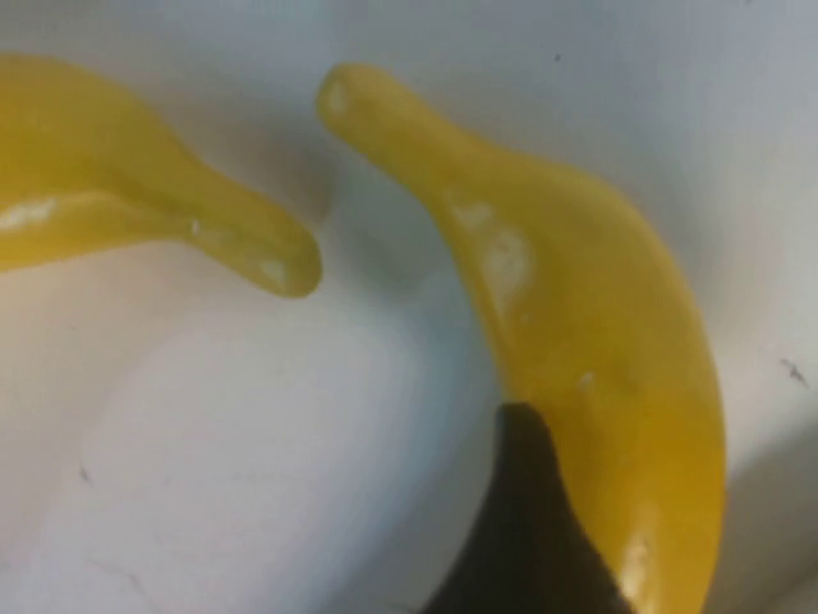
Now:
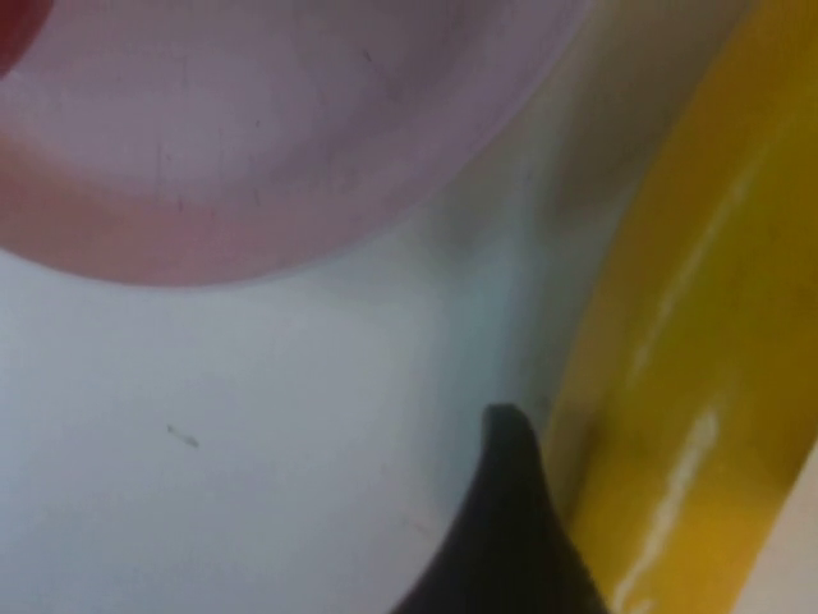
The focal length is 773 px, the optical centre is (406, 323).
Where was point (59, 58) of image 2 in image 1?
out of view
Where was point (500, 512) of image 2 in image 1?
on the gripper
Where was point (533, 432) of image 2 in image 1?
on the gripper
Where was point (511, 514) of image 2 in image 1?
on the gripper
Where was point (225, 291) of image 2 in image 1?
out of view
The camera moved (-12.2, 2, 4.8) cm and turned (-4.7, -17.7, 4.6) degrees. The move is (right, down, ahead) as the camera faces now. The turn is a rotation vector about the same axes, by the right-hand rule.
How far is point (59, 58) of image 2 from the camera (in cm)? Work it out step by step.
In image 1: out of view, so can't triangulate
Estimated depth ≈ 17.8 cm
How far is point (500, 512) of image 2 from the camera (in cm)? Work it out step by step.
In image 1: it moves with the camera, so can't triangulate
Estimated depth ≈ 8.4 cm
